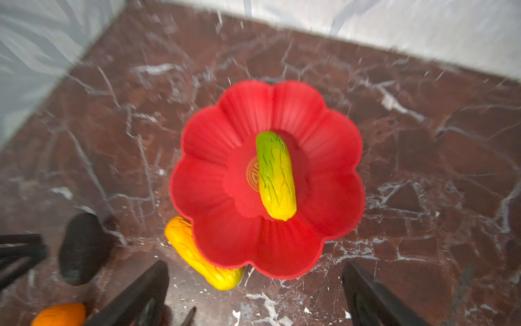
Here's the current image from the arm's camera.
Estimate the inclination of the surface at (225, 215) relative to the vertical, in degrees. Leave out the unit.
50
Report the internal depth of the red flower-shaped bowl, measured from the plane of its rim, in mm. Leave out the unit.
49
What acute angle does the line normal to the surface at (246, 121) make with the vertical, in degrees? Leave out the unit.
48
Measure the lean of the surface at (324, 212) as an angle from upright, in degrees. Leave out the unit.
48
